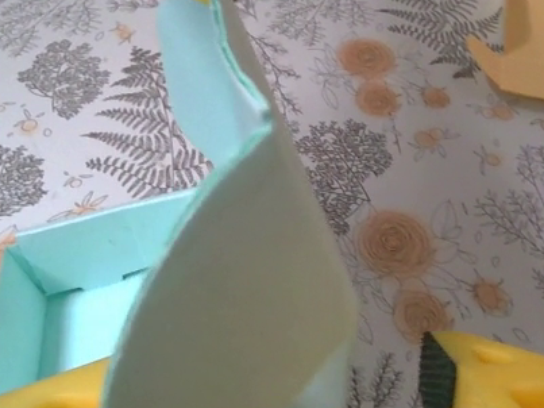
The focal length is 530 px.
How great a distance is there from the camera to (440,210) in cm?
29.2

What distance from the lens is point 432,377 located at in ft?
0.290

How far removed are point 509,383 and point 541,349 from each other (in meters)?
0.208

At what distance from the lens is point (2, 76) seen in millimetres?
351

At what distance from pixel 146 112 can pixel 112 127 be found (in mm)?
22

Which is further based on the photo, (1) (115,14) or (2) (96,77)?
(1) (115,14)

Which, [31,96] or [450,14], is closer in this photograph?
[31,96]

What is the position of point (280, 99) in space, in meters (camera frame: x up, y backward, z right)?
(0.068, -0.339, 0.005)

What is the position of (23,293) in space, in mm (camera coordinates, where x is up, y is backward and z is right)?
(-39, -243, -109)

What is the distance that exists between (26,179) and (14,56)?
10.9 centimetres

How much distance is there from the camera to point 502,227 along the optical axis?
0.286m

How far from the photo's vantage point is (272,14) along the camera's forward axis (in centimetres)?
38.7

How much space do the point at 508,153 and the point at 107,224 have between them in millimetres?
234

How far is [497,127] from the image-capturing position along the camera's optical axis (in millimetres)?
326

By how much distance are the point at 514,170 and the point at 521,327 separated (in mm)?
98

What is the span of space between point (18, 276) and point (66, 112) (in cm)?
12.9

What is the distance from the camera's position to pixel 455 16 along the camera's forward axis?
38.7 centimetres

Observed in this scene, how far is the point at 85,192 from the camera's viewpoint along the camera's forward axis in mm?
300

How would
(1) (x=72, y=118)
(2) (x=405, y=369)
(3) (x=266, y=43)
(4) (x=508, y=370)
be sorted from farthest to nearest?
(3) (x=266, y=43), (1) (x=72, y=118), (2) (x=405, y=369), (4) (x=508, y=370)

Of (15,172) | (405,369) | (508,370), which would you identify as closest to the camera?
(508,370)

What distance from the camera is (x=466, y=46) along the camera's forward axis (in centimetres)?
36.8

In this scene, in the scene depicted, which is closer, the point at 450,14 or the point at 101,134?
the point at 101,134

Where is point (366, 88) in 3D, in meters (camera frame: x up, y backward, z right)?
(0.077, -0.345, 0.063)
